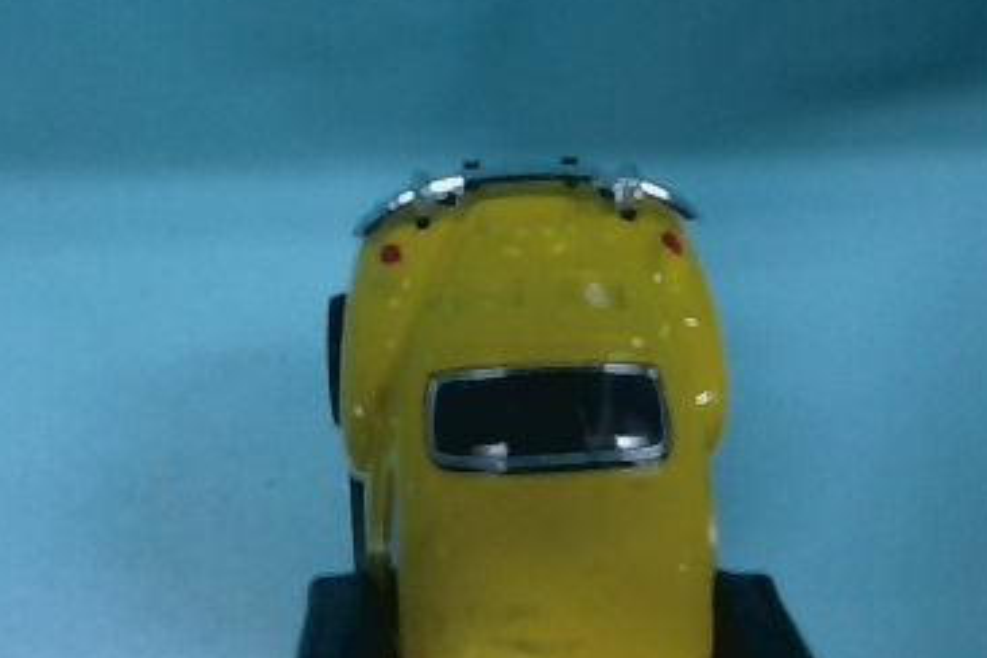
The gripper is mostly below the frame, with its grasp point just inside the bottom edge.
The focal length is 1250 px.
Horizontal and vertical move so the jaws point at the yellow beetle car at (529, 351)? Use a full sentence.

For the TCP to aim directly at the yellow beetle car, the required in-plane correction is 0.2 cm left and 4.2 cm up.

